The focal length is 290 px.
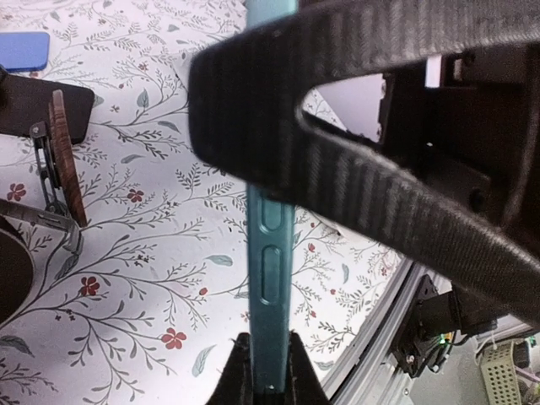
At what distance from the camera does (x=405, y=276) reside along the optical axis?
426 millimetres

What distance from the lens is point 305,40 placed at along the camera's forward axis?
2.9 cm

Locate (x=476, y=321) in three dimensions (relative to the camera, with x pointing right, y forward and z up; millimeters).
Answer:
(268, 278, -158)

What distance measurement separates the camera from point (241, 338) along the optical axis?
8.6 cm

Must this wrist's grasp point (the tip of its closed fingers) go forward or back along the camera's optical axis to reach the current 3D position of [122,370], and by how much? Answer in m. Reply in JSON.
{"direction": "forward", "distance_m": 0.063}

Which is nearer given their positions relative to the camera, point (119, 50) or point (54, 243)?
point (54, 243)

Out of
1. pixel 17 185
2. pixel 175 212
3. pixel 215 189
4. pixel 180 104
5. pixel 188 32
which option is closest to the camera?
pixel 17 185

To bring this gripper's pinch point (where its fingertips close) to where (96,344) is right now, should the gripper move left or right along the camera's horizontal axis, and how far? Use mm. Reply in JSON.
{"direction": "left", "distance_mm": 118}

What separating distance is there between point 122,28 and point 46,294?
35.4 centimetres

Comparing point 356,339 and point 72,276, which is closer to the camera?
point 72,276

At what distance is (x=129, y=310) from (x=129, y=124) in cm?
17.8

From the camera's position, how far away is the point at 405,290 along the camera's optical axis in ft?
1.325

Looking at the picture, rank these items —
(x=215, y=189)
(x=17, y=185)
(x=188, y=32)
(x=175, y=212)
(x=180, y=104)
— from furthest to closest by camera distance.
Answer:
(x=188, y=32), (x=180, y=104), (x=215, y=189), (x=175, y=212), (x=17, y=185)

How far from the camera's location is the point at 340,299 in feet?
1.024

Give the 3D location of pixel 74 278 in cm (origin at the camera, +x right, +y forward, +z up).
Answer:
(-13.8, 16.9, -5.7)

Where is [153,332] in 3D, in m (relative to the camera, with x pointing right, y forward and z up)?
(-0.084, 0.185, -0.098)

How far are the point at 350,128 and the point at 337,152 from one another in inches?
22.69

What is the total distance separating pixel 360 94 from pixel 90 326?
580 millimetres

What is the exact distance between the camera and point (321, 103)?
541mm

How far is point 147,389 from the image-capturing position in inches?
6.28

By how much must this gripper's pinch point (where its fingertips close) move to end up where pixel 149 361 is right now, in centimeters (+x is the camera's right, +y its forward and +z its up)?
(-8.5, 7.8, -6.5)

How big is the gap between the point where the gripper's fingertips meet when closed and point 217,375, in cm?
13.8

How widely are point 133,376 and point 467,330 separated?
384 millimetres

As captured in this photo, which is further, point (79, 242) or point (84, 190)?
point (84, 190)

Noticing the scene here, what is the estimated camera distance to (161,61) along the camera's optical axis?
1.092 feet

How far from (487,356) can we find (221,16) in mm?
953

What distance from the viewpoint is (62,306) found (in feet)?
0.505
